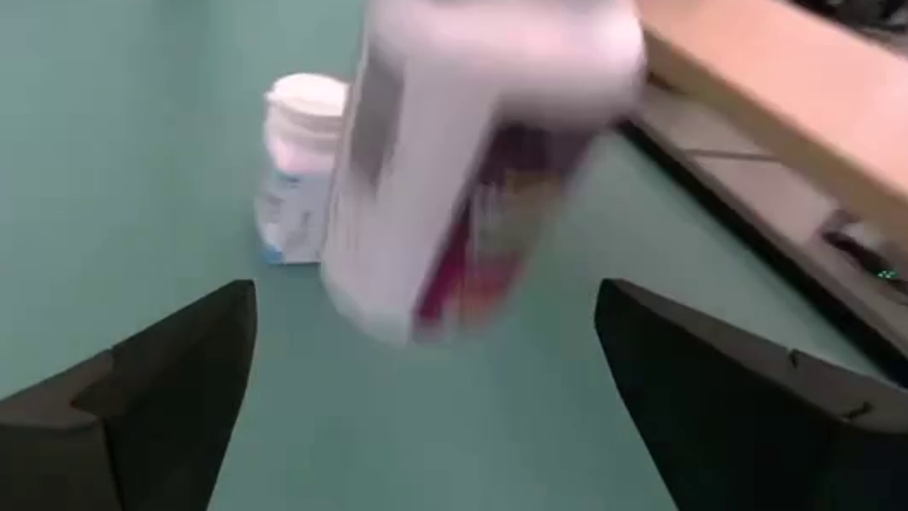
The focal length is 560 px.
**Determine whether the gripper fingers lie to the left or right of the white bottle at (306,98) in image coordinates.**
right

**To bring the maroon label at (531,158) to the white bottle, should the robot move it toward the left or the right side of the image?**
left

**Does the white bottle have to move farther from or closer to the camera to get to the maroon label?**
closer

